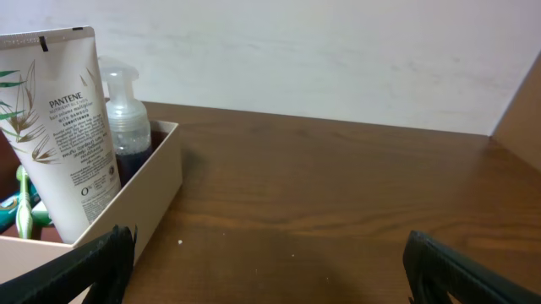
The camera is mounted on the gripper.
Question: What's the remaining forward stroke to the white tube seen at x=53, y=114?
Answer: Still 9.3 centimeters.

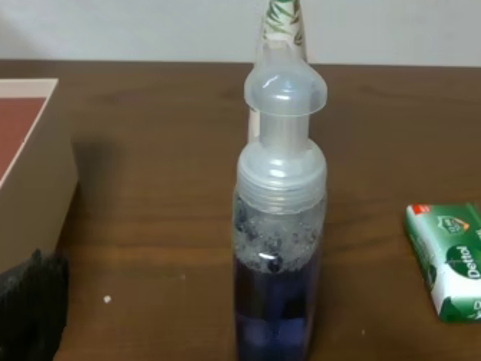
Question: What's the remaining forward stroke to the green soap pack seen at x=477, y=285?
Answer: Still 14.4 centimeters.

